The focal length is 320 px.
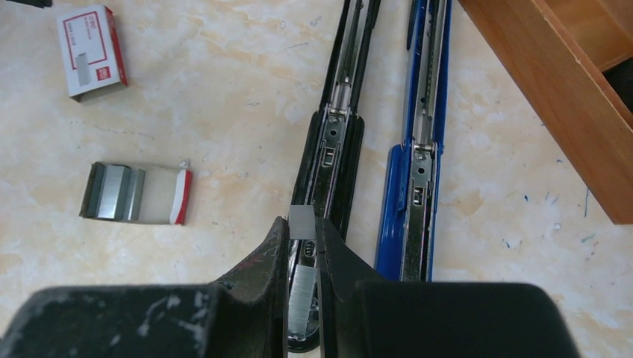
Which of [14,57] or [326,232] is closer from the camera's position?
[326,232]

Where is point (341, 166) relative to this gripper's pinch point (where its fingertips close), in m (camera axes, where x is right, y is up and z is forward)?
(0.019, 0.029, 0.045)

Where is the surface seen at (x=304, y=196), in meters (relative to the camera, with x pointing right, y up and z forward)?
(-0.008, -0.009, 0.197)

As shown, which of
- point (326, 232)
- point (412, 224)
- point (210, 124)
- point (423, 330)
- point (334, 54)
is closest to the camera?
point (423, 330)

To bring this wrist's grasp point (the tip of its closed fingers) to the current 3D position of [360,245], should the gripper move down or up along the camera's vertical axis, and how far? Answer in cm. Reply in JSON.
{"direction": "down", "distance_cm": 2.1}

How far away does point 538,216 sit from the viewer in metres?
0.209

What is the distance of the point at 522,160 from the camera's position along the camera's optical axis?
21.8 cm

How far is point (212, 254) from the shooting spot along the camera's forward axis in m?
0.215

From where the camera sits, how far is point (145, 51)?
0.249 metres

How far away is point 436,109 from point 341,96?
60 mm

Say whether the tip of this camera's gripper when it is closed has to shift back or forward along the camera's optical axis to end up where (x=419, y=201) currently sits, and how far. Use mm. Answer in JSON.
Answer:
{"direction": "forward", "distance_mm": 39}

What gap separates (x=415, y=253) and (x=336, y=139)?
0.264ft

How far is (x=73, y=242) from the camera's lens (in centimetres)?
22.1

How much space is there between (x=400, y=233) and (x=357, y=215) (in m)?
0.032

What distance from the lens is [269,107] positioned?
0.769ft

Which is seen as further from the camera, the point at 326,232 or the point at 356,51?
the point at 356,51

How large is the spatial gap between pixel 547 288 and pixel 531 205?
5.2 cm

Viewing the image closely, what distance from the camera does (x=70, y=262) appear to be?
0.218 metres

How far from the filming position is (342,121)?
20.0cm

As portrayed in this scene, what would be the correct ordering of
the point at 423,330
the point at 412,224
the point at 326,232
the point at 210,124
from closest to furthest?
the point at 423,330, the point at 326,232, the point at 412,224, the point at 210,124

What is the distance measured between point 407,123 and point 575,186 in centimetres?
12.3

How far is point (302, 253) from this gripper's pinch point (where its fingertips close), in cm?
4.1

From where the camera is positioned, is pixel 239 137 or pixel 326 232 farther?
pixel 239 137

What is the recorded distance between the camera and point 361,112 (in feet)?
0.756

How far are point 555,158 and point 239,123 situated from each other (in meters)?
0.220

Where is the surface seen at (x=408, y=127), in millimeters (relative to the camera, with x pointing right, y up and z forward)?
(57, 33, 200)

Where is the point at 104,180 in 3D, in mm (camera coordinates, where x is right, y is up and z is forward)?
(-146, 1, 220)
